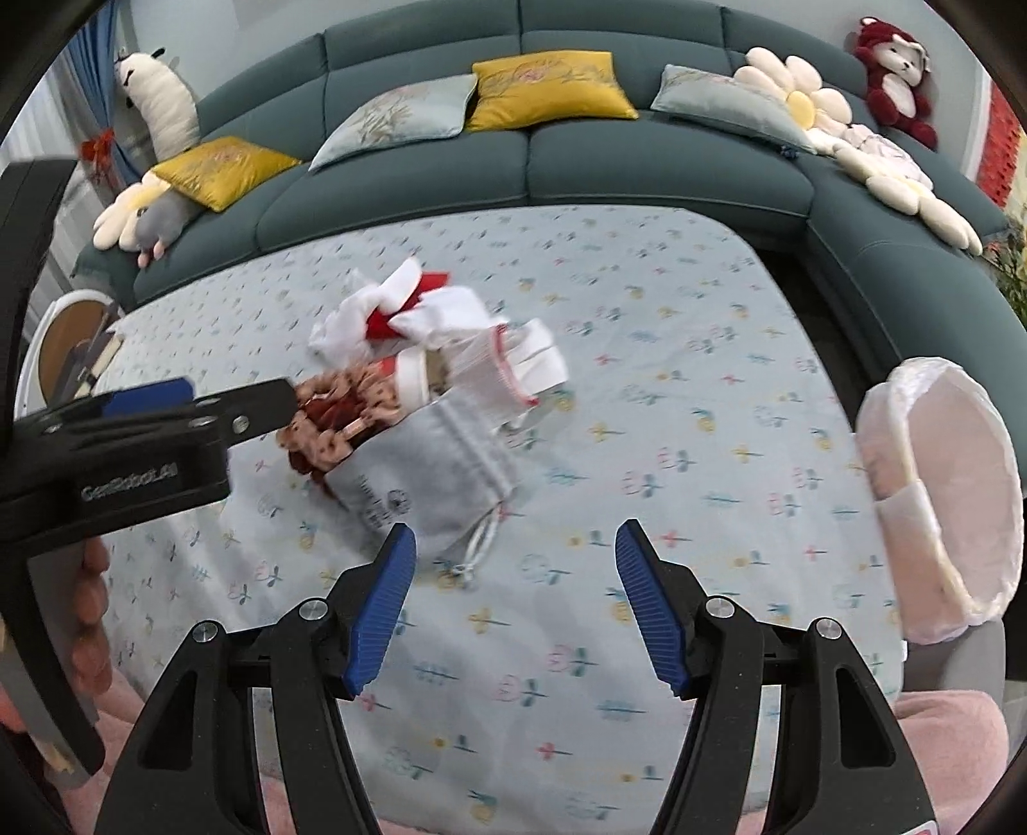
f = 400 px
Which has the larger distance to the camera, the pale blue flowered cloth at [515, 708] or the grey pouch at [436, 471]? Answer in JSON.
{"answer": "grey pouch"}
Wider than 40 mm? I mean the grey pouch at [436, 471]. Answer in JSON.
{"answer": true}
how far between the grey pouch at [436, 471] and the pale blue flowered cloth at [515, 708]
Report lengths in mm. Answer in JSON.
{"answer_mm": 134}
